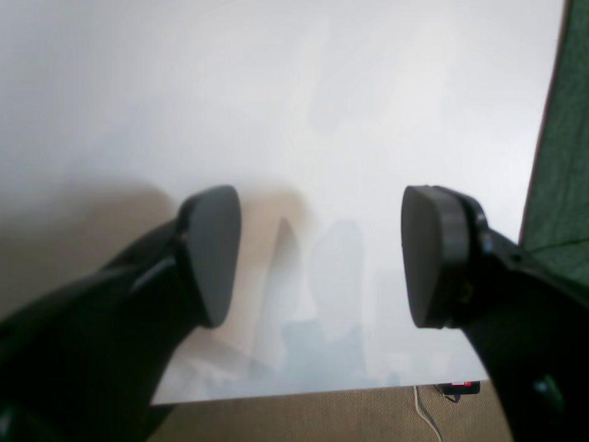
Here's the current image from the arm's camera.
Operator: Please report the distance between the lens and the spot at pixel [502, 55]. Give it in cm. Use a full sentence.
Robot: Looking through the camera, the spot at pixel [502, 55] is about 14.2 cm away.
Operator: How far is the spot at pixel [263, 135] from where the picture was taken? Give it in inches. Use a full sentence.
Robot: The spot at pixel [263, 135] has a depth from the camera of 6.2 in.
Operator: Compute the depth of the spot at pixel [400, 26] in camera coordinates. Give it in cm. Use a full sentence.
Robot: The estimated depth of the spot at pixel [400, 26] from the camera is 14.5 cm.
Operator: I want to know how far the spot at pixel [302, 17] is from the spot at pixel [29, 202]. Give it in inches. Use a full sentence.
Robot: Measured in 3D, the distance from the spot at pixel [302, 17] to the spot at pixel [29, 202] is 6.2 in.
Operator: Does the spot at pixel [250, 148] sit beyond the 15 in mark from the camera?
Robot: no
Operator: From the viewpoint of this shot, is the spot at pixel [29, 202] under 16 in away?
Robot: yes
